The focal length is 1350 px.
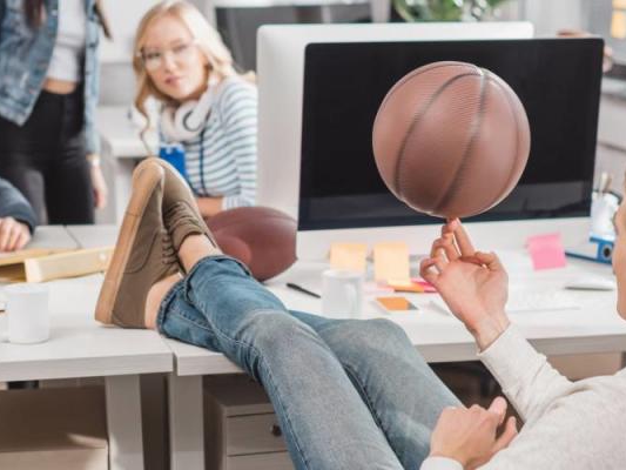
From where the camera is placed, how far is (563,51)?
251 centimetres

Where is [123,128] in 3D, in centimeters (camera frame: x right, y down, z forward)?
(-66, -37, 466)

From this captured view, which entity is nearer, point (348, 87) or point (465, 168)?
point (465, 168)

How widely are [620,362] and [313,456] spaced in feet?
4.28

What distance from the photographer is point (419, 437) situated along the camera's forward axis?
191cm

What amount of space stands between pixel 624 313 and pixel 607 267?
1129mm

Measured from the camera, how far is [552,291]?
2.39 m

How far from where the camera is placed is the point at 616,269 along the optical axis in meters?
1.52

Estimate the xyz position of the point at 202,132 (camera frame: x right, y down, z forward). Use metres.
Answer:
(-0.26, -0.25, 3.22)

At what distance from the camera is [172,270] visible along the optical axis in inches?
88.8

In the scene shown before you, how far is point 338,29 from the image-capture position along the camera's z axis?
251 cm

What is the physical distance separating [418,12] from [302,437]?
3.44 meters

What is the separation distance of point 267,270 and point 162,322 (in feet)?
1.12

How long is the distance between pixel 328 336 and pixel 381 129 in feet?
1.07

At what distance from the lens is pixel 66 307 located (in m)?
2.30

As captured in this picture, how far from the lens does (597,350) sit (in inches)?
86.1

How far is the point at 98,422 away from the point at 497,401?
0.77 metres

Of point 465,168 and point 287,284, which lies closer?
point 465,168

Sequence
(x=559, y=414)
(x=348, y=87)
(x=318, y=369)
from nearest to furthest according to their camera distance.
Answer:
(x=559, y=414)
(x=318, y=369)
(x=348, y=87)

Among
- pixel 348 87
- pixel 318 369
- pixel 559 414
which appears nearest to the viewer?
pixel 559 414

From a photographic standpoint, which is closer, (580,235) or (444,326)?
(444,326)

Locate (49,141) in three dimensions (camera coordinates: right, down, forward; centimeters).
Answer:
(-79, -28, 400)

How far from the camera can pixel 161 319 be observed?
2.15 meters
